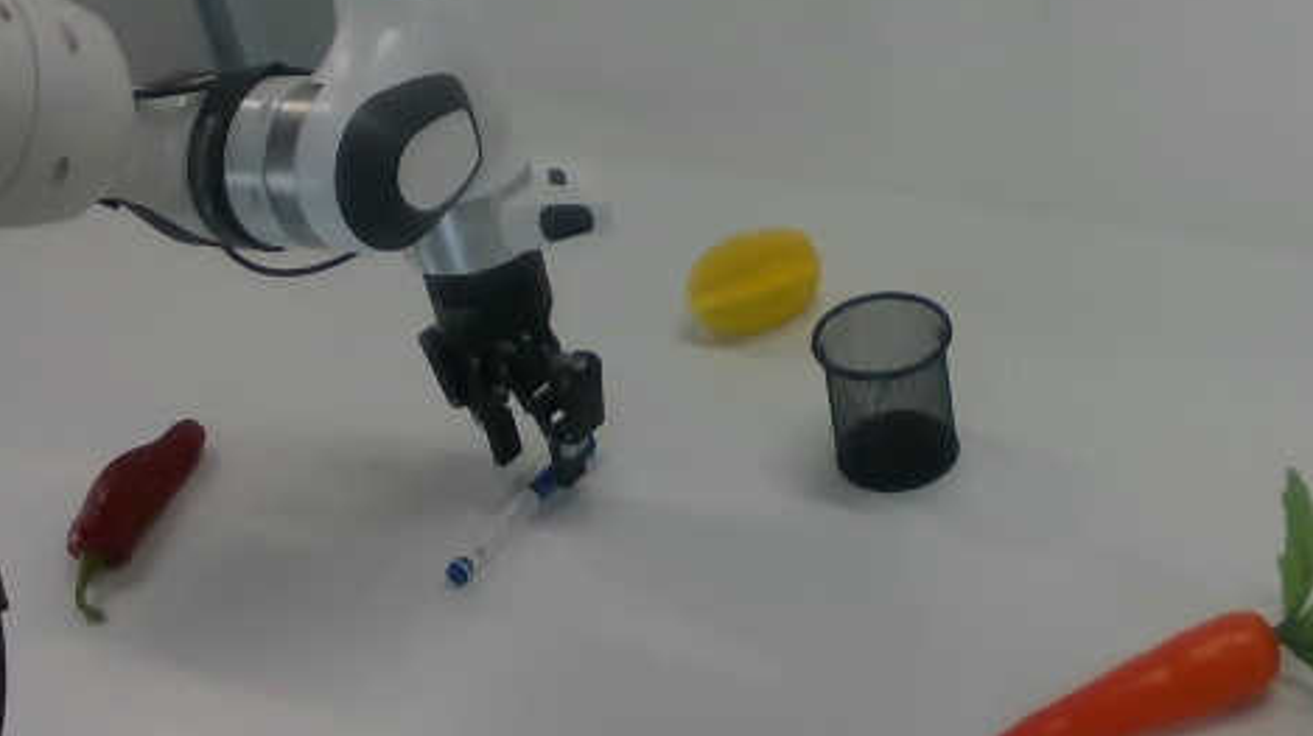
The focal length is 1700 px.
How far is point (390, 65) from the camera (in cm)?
92.4
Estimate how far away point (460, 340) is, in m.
1.055
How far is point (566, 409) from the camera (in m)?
1.071
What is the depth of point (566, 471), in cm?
111.6
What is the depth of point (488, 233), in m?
1.012
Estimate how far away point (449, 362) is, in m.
1.132
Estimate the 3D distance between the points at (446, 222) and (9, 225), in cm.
31.3
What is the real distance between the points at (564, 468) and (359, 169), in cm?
29.8
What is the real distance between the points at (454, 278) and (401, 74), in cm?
16.1
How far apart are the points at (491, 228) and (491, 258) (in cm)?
2.0
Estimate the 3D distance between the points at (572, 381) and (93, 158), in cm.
39.1
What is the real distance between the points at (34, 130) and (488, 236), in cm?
35.4
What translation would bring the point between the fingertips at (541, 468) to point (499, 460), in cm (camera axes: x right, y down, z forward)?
-2.9, -0.5, 0.7
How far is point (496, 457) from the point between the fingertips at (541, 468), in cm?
3.2
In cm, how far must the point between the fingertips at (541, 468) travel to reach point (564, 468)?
3.9
